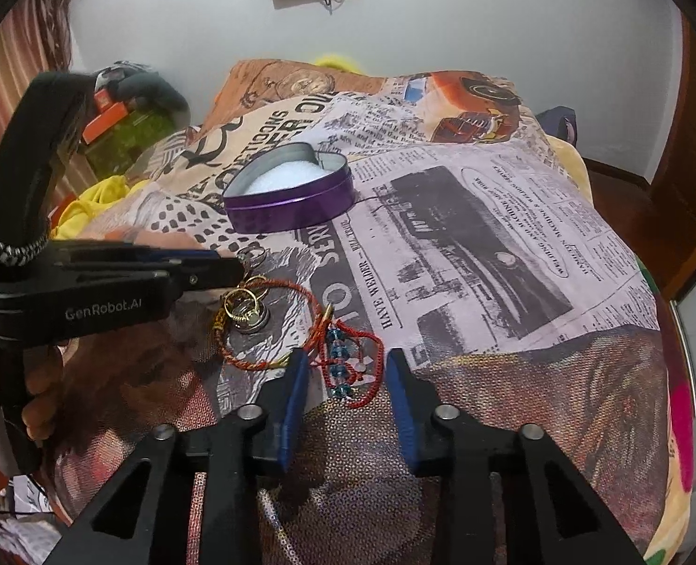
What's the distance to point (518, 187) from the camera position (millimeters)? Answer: 207 millimeters
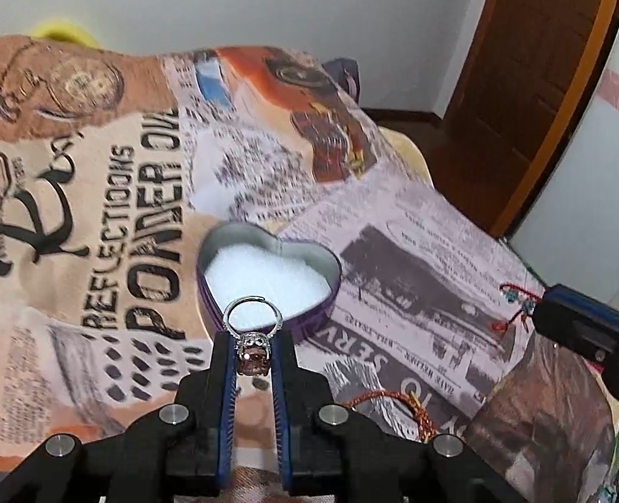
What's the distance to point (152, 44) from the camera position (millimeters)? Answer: 1140 millimeters
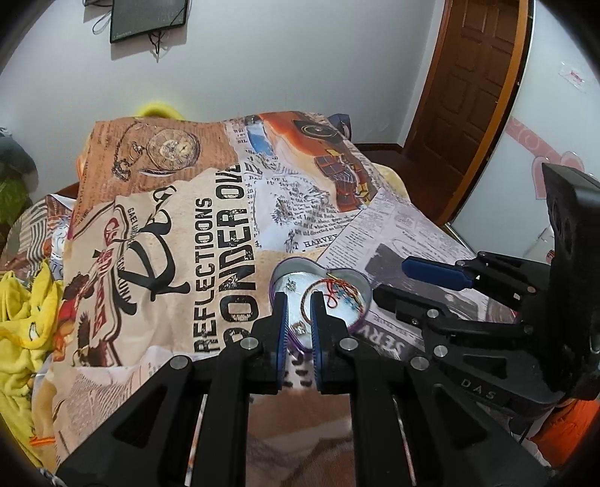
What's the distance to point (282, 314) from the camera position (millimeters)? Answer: 99 millimeters
